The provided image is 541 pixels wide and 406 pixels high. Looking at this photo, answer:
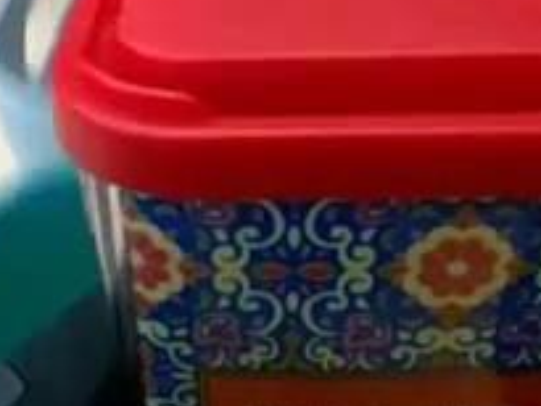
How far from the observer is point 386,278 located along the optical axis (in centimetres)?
6.2

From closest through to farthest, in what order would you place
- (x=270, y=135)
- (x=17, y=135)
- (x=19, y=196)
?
(x=270, y=135) → (x=19, y=196) → (x=17, y=135)

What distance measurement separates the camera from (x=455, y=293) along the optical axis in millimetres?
63

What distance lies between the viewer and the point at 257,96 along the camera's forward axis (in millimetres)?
56

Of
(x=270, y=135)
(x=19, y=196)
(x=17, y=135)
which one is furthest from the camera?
(x=17, y=135)

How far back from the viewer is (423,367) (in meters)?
0.07

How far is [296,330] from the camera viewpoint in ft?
0.21

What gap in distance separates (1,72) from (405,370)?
133 millimetres

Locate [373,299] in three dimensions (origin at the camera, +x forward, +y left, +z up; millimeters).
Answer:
(63, -7, -7)

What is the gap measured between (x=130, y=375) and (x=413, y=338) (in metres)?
0.03

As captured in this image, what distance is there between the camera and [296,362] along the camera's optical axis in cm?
6.6

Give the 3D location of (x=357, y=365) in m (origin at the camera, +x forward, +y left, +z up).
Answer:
(0.067, -0.007, -0.012)

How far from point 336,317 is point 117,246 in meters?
0.02

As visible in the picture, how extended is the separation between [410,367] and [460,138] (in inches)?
0.81

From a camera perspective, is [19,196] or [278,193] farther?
[19,196]

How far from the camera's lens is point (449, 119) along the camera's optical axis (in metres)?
0.06

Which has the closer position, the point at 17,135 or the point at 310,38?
the point at 310,38

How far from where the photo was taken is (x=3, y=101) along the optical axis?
0.546 feet

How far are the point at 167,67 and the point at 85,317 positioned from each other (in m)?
0.04

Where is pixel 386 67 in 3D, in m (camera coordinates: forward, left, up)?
(0.056, -0.008, 0.009)

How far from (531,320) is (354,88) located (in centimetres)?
2.3

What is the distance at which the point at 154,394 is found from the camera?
0.07 meters
